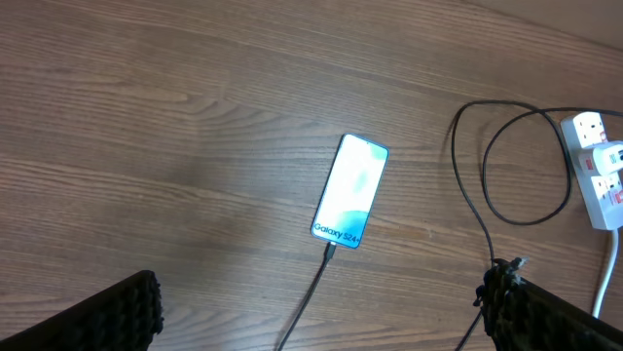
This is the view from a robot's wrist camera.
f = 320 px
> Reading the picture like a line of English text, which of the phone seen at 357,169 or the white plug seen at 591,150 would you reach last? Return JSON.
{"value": "the white plug"}
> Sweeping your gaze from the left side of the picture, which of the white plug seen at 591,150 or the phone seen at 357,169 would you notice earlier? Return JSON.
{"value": "the phone"}
